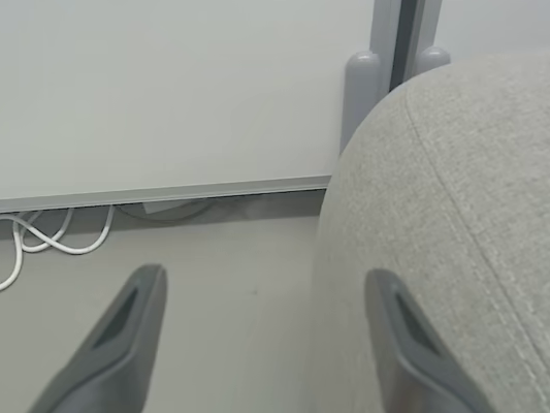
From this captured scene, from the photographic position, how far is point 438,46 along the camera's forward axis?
0.60 metres

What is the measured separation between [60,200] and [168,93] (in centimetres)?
21.3

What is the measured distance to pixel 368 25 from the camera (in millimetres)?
575

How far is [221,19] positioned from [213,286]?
0.31 meters

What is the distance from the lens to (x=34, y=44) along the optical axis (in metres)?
0.55

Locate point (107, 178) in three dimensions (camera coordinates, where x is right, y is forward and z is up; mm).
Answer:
(-215, 651, 36)

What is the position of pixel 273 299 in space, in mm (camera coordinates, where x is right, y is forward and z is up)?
(-3, 613, -114)

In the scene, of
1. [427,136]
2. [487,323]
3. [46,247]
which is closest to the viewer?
[487,323]

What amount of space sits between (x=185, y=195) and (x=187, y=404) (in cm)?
28.2

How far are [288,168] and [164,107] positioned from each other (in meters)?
0.17

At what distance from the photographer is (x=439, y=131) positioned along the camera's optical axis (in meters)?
0.24

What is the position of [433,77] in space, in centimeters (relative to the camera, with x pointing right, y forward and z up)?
(9.0, 29.6, 7.3)

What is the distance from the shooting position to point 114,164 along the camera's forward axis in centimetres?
64.1

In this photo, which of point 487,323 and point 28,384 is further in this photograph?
point 28,384

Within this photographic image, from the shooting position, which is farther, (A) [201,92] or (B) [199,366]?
(A) [201,92]

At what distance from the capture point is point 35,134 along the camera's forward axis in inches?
23.89

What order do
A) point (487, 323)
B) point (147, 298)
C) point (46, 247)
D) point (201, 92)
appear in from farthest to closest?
1. point (46, 247)
2. point (201, 92)
3. point (487, 323)
4. point (147, 298)

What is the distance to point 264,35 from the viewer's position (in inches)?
22.39

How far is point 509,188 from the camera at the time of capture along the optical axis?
19.0 cm

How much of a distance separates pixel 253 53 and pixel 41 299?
393 mm

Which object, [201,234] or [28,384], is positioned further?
[201,234]

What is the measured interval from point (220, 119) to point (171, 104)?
0.194 ft

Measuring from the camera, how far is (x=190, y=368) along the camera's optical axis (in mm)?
537
